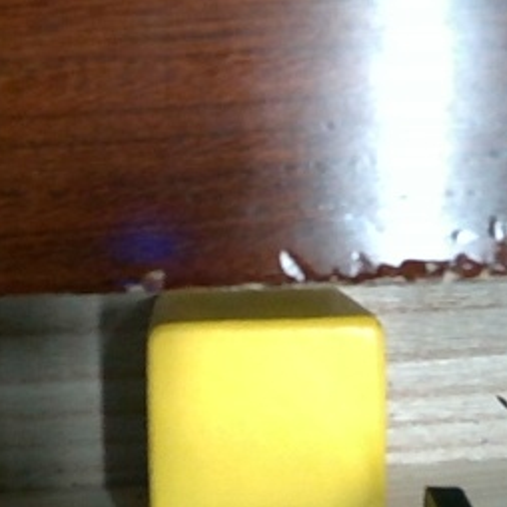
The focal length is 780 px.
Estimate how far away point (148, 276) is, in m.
0.120
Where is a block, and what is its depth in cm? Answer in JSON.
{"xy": [266, 424], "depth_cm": 16.9}
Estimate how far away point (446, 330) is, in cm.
21.8
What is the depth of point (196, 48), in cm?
11.9
